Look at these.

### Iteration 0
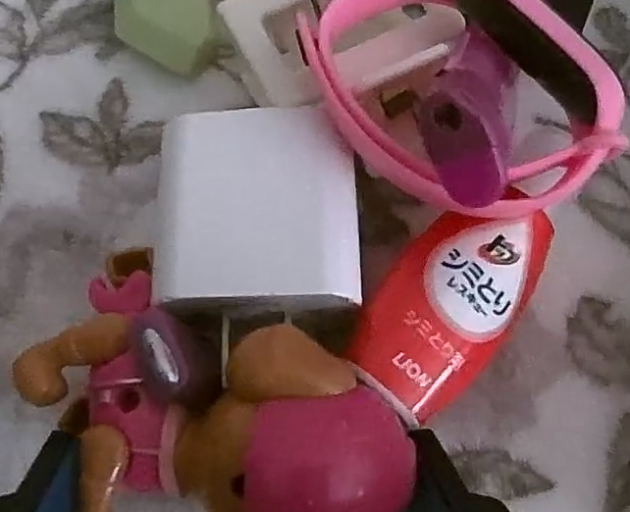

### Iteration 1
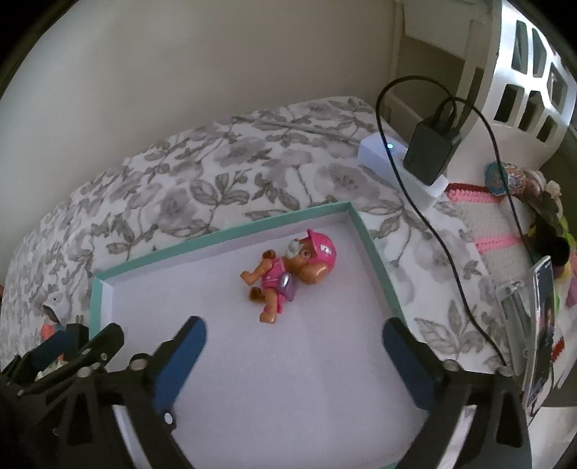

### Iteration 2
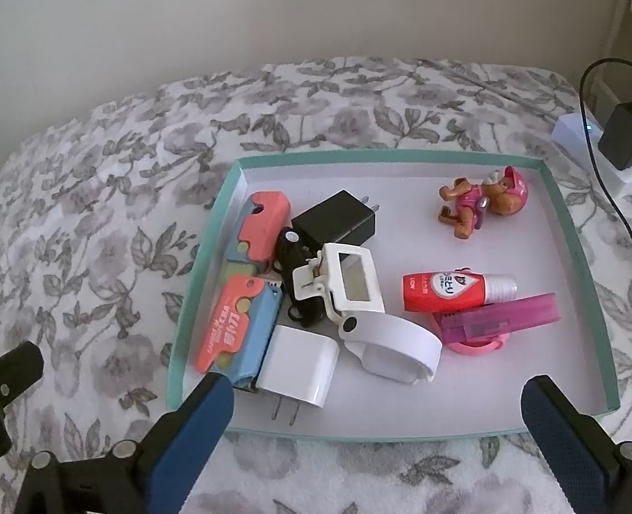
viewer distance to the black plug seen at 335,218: 25.6 cm.
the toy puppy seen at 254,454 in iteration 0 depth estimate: 9.3 cm.
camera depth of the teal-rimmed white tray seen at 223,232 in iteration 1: 19.0 cm.
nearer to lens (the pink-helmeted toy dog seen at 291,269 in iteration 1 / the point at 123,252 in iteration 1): The pink-helmeted toy dog seen at 291,269 in iteration 1.
